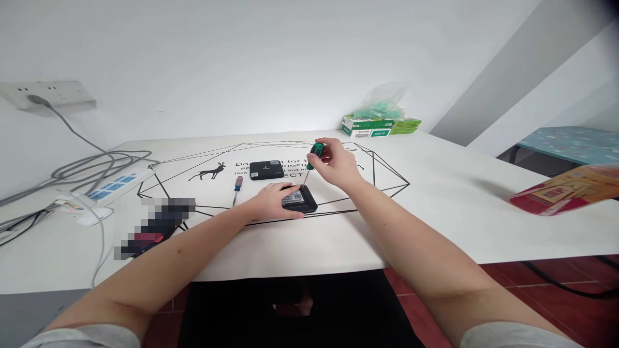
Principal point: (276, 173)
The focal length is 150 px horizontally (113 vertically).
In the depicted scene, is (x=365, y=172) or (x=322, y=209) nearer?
(x=322, y=209)

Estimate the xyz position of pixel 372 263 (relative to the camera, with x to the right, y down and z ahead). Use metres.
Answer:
(0.171, 0.213, 0.271)

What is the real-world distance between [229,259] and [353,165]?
323 mm

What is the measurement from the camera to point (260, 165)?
20.50 inches

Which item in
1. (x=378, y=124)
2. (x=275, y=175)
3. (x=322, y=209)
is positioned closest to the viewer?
(x=322, y=209)

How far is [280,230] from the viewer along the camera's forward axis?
32.5 cm

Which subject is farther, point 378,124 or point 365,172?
point 378,124

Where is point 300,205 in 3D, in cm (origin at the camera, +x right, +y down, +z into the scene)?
(5.9, 10.1, 36.4)

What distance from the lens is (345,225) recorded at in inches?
13.06

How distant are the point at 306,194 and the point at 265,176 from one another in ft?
0.50

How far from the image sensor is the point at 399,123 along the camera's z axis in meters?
0.72

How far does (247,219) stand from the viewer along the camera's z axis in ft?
1.04

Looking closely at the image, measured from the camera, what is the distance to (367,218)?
277 millimetres

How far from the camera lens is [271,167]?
50.8cm

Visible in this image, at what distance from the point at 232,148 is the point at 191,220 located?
17.49 inches

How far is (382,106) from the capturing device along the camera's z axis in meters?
0.71

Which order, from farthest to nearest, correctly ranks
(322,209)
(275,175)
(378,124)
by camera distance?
(378,124) → (275,175) → (322,209)

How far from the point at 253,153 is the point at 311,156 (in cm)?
38.4

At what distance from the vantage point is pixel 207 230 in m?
0.28

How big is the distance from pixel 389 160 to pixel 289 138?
445mm

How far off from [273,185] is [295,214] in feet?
0.37

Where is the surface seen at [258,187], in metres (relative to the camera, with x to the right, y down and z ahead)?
(-0.054, 0.058, 0.452)
